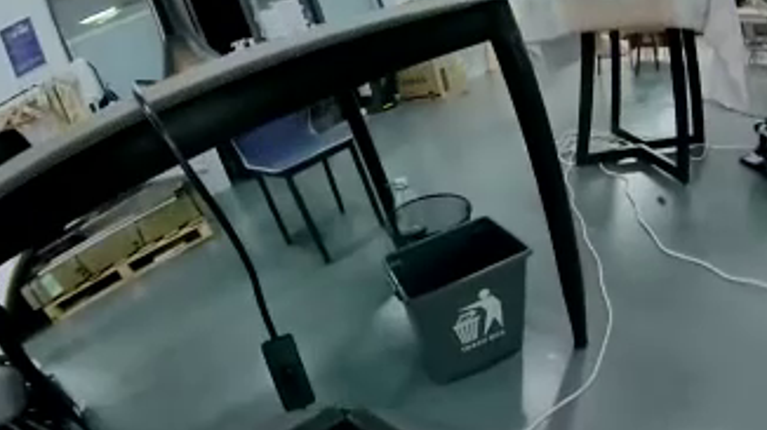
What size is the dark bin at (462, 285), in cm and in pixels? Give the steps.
Actual size ≈ 31.3 cm
Opposite edges: (447, 231), (497, 361)
Size in pixels = √((497 − 447)² + (361 − 231)²) = 139 px
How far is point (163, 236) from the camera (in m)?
2.090
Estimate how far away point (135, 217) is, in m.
2.009
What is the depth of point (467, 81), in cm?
388.4
